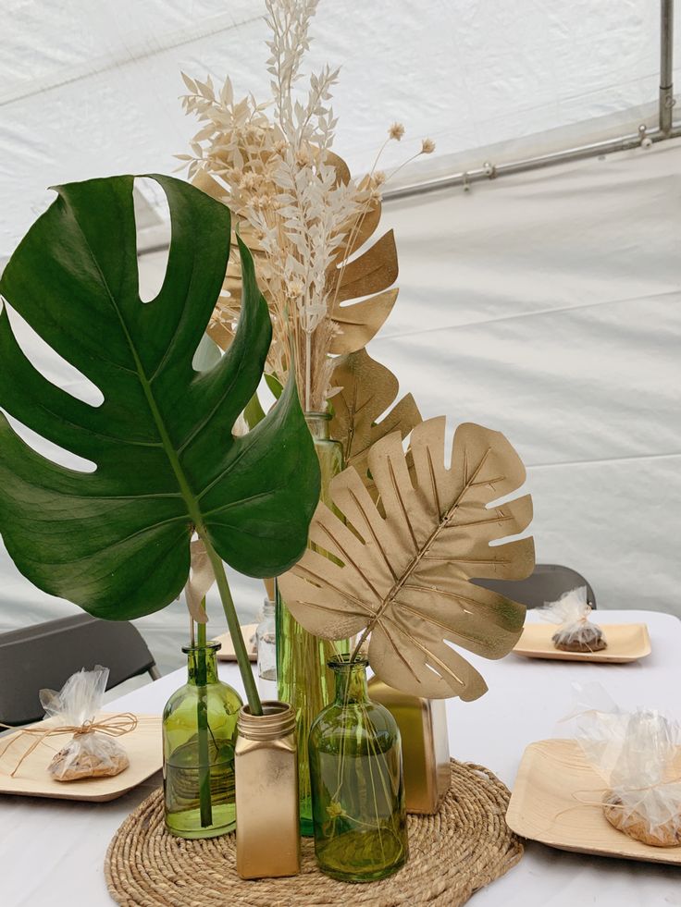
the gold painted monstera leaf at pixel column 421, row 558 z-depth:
90.6 cm
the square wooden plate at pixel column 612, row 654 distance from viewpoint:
158.4 cm
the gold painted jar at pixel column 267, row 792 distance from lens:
86.1 cm
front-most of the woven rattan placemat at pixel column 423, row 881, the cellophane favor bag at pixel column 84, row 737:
the woven rattan placemat
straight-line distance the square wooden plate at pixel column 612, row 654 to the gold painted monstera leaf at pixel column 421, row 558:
78.5 cm
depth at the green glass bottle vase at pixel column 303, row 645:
96.8 cm
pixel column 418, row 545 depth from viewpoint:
90.3 cm
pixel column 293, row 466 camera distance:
81.9 cm
